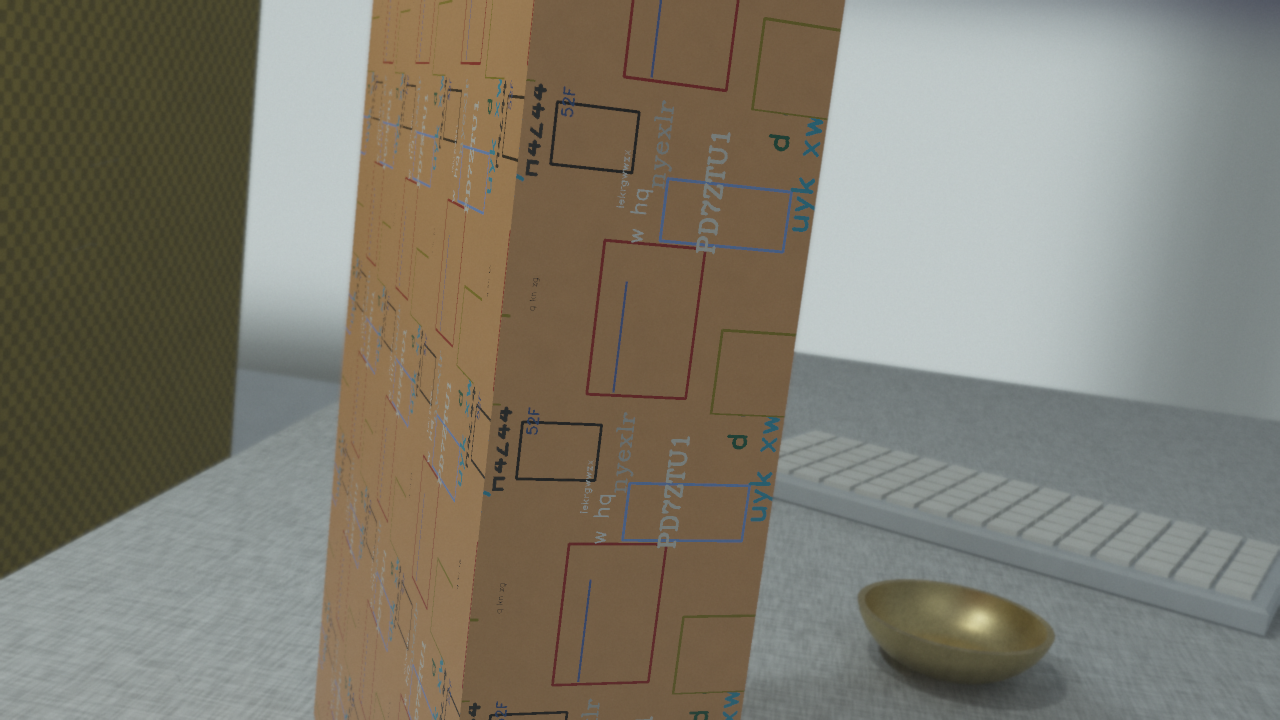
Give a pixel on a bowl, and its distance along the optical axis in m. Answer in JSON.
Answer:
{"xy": [954, 627], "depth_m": 0.560}

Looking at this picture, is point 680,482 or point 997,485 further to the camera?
point 997,485

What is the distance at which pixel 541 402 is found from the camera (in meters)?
0.223

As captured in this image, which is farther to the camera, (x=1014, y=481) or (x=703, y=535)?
(x=1014, y=481)

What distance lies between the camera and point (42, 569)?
519 mm

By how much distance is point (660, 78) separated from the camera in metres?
0.218

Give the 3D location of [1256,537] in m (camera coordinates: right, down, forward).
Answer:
(0.376, 0.108, 0.797)

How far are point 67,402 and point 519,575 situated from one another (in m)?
0.939

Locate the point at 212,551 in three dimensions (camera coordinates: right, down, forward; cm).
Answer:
(-18.3, 8.2, 56.1)

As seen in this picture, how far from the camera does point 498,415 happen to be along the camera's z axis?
0.221m

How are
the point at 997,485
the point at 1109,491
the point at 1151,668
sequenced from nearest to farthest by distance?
the point at 1151,668 < the point at 997,485 < the point at 1109,491

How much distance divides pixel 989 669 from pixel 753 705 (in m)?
0.095

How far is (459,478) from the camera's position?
0.792 ft

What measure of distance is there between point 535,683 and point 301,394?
4.683 meters

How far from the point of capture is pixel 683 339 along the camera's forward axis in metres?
0.230

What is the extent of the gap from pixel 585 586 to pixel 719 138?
8.2cm

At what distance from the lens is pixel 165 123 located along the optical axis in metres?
1.149

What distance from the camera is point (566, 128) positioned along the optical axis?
0.215 metres
